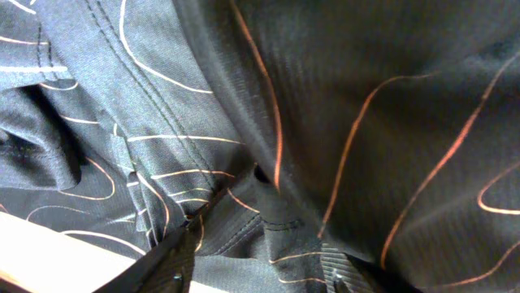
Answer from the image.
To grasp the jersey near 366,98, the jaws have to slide right.
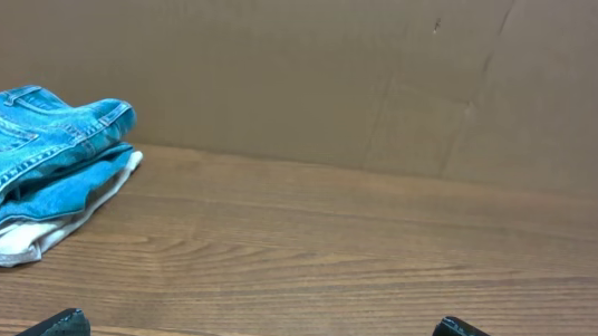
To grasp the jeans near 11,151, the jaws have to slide left.
